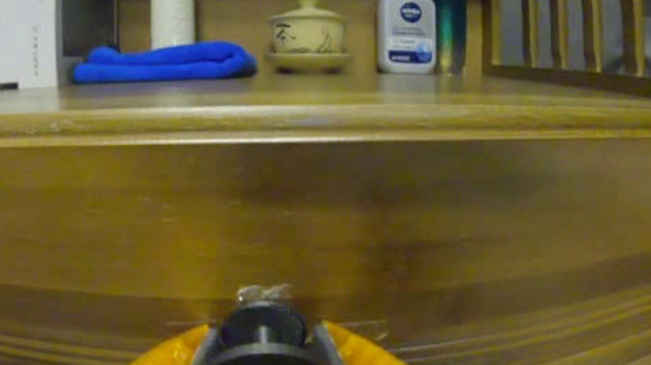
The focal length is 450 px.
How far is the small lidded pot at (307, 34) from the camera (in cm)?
41.4
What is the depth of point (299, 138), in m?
0.127
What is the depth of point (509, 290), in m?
0.138
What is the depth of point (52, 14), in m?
0.296
